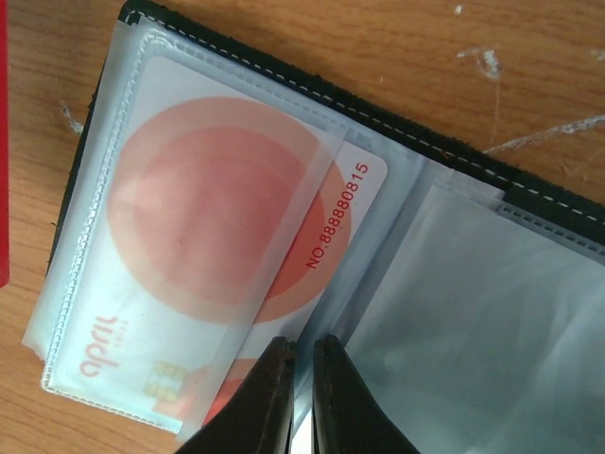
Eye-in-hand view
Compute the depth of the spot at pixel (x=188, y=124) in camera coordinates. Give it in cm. 8.1cm.
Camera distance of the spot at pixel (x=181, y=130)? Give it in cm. 8.2cm.
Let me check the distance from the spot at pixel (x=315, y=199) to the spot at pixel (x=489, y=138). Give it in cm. 4.0cm.
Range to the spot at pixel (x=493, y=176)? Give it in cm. 7.6cm.
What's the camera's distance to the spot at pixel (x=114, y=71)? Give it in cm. 8.3cm.
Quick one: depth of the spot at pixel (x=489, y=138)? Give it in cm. 8.0cm.
